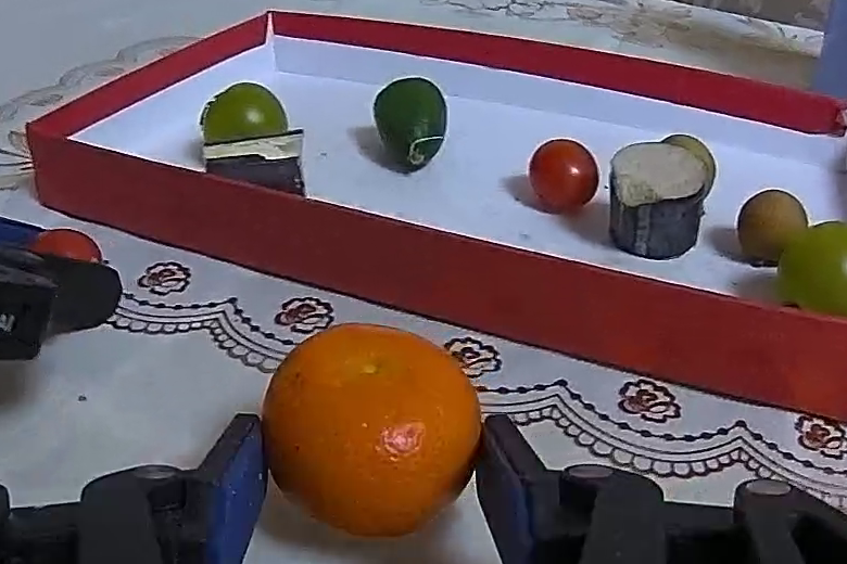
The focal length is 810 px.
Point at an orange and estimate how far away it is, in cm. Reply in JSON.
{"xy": [370, 419], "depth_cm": 12.7}
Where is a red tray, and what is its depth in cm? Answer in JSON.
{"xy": [449, 243], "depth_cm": 22.7}
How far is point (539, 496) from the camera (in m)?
0.10
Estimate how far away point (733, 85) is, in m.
0.35
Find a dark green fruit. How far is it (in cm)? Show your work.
Position in the image: (407, 111)
Endpoints: (378, 134), (445, 111)
Apparent span = sqrt((445 - 378)**2 + (134 - 111)**2) = 71 px
True span ~ 2.9 cm
Depth = focal length * true span / apparent span = 810 * 2.9 / 71 = 33.1 cm
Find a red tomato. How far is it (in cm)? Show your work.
Position in the image: (564, 169)
Endpoints: (564, 139), (564, 212)
Apparent span = 212 - 139 = 73 px
True span ~ 2.7 cm
Depth = focal length * true span / apparent span = 810 * 2.7 / 73 = 30.0 cm
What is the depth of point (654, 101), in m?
0.37
